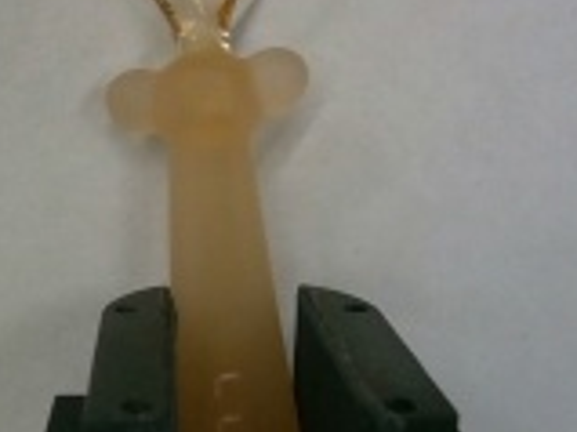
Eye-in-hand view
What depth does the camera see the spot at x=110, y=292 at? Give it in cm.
Approximately 11.2 cm

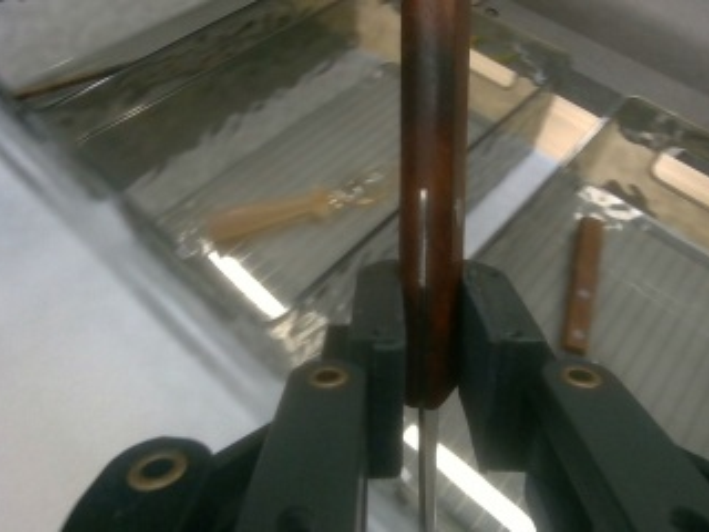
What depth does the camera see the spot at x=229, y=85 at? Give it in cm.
Approximately 34.2 cm

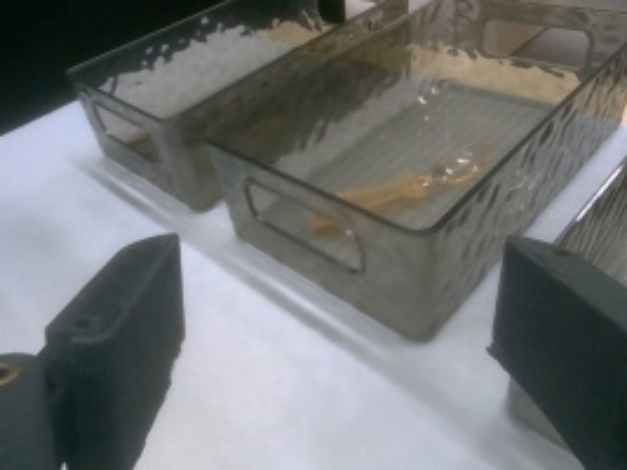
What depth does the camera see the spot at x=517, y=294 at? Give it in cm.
Approximately 9.3 cm

